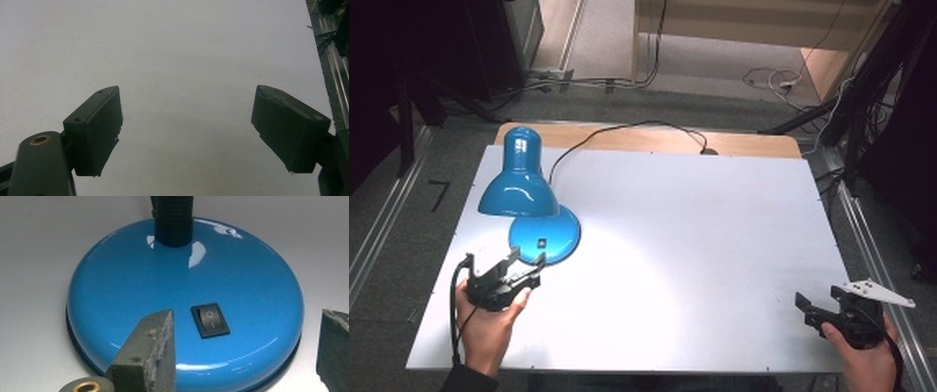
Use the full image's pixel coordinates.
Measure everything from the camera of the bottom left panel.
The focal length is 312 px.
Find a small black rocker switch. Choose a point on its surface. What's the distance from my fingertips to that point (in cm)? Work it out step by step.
Where the fingertips would meet: pixel (243, 335), depth ≈ 11.2 cm
Small black rocker switch: pixel (209, 318), depth ≈ 16.3 cm
Ahead = object depth - fingertip depth = 16.3 - 11.2 = 5.1 cm
Right of the fingertips ≈ -1.3 cm
Down from the fingertips ≈ -0.8 cm
Distance = √(ahead² + right² + down²) = √(5.1² + (-1.3)² + (-0.8)²) = 5.3 cm
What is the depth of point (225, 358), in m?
0.153
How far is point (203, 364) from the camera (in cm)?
15.0
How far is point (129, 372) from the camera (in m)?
0.072
